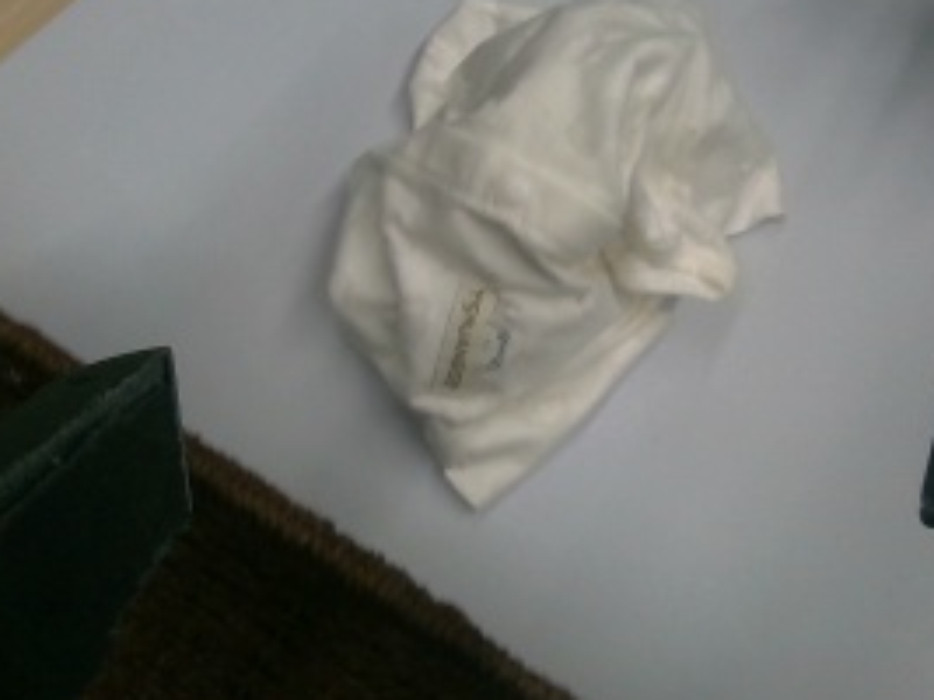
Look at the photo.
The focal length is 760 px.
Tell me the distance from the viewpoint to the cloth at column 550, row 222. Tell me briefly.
Roughly 9.7 in from the viewpoint.

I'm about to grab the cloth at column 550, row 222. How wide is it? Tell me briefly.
Approximately 6.9 in.

